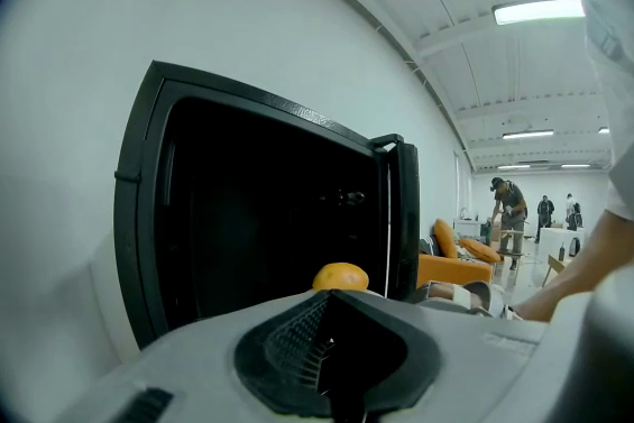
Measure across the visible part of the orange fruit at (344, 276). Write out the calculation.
Real size ≈ 8.4 cm
Edge pixels: (314, 277), (367, 276)
Size in the image = √((367 − 314)² + (277 − 276)²) = 53 px
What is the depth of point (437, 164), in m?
1.894
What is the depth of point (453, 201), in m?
2.530
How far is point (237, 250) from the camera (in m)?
0.429
